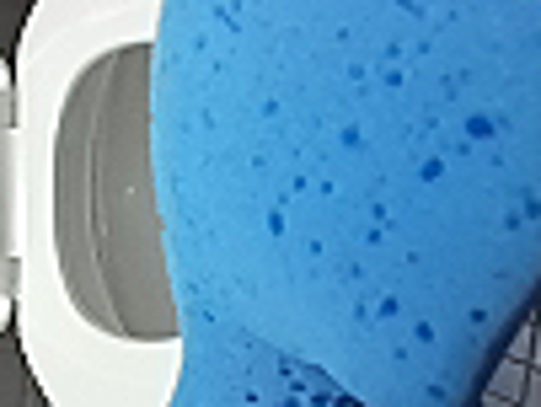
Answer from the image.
From where the picture was taken, the toilet at column 56, row 72 is about 17.4 inches away.
From the bowl at column 109, row 206 to the toilet at column 56, row 72 it is 5.5 inches.
Of point column 99, row 334 and point column 18, row 206, the more distant from the viewpoint is point column 18, row 206.
The estimated depth of point column 83, row 104 from the camera is 18.4 inches.
From where the picture was taken, the bowl at column 109, row 206 is about 19.9 inches away.
The estimated distance from point column 83, row 104 to point column 77, row 190 is 3.3 inches.
In the depth comparison of point column 109, row 254 and point column 72, row 318, the closer one is point column 72, row 318.
From the lens, point column 29, row 281 is about 18.6 inches away.
